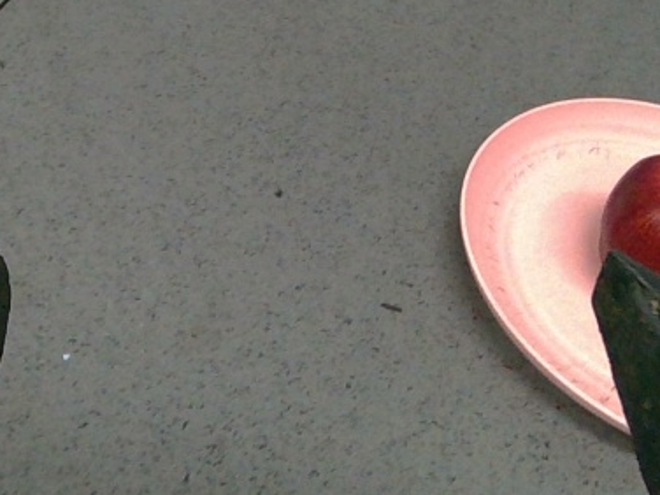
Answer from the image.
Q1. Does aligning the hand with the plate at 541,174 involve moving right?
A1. Yes

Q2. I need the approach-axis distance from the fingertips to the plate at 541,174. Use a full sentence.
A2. The forward offset of the plate at 541,174 from the gripper's fingertips along the gripper's pointing direction is 0.281 m.

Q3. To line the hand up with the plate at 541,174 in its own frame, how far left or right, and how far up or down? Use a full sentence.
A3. The gripper should go 0.180 m to the right and 0.162 m down.

